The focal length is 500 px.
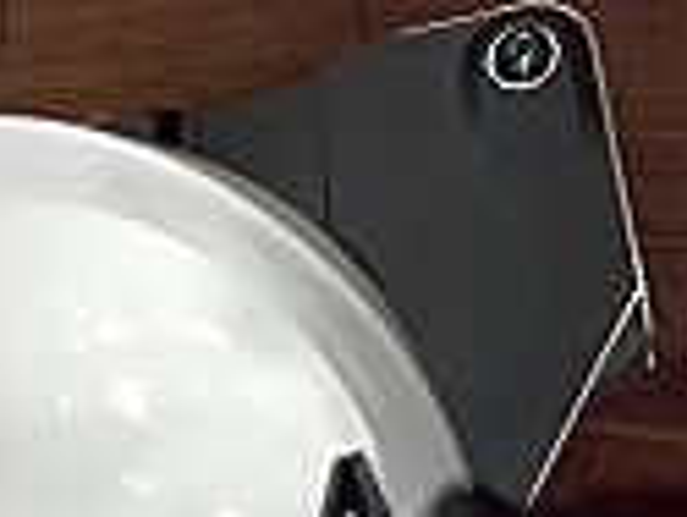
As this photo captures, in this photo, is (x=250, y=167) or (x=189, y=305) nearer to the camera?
(x=189, y=305)

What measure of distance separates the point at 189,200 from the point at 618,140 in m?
0.385

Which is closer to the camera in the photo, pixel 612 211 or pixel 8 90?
pixel 612 211

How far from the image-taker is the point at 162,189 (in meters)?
0.122

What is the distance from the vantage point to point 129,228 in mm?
137

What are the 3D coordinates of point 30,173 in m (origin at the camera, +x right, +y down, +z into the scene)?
(-0.082, -0.022, 0.126)

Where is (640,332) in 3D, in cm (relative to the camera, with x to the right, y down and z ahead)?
(20.3, 5.1, 35.1)

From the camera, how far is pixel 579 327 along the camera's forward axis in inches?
14.11

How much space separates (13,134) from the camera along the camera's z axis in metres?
0.119

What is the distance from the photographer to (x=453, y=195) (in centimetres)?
40.5

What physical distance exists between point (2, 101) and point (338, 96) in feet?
2.297

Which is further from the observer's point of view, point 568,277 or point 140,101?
point 140,101

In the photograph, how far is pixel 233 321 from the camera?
5.63 inches

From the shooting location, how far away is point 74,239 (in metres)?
0.137

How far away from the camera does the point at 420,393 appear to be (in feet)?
0.433

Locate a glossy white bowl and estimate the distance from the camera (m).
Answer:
(90,343), 0.147 m

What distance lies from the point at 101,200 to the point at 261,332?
0.056 m

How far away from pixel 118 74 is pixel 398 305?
58.8 cm
